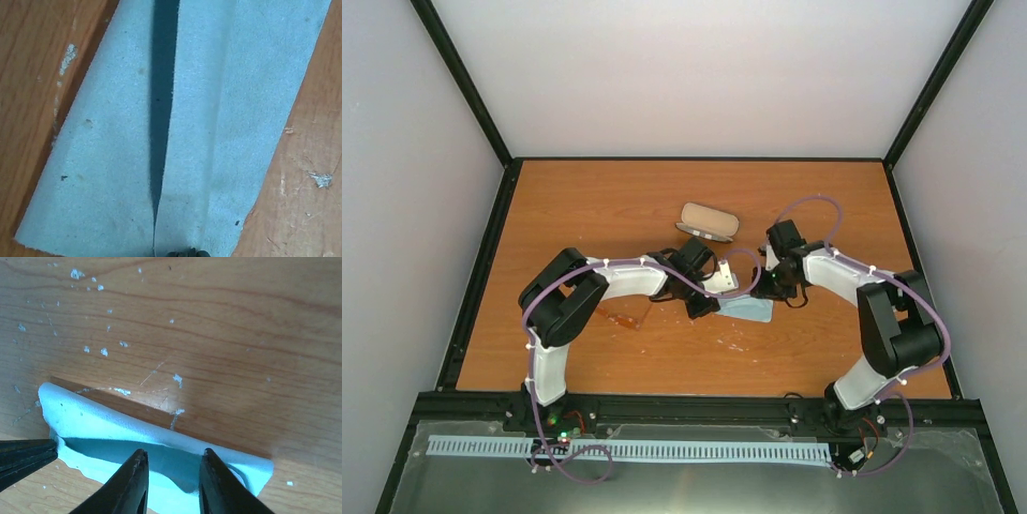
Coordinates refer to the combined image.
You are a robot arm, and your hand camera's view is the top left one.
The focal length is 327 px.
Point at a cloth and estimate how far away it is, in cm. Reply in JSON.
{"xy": [226, 77], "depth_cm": 10.2}
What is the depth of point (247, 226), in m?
0.103
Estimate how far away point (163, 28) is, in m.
0.097
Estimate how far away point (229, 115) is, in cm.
10.1
